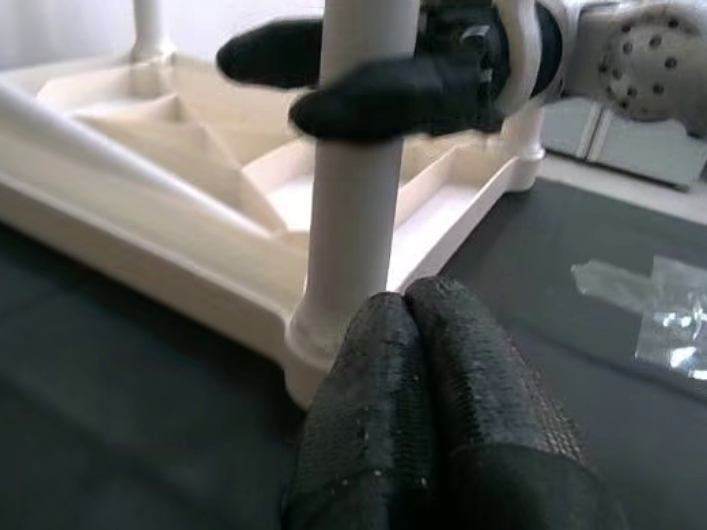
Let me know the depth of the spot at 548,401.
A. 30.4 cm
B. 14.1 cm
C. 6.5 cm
C. 6.5 cm
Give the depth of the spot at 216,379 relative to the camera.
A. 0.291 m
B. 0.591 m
A. 0.291 m
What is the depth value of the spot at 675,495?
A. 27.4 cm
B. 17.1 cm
A. 27.4 cm
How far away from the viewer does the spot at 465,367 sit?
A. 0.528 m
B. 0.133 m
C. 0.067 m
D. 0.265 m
C. 0.067 m
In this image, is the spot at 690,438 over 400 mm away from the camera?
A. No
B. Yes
A. No
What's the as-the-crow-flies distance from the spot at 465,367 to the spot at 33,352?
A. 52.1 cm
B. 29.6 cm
B. 29.6 cm
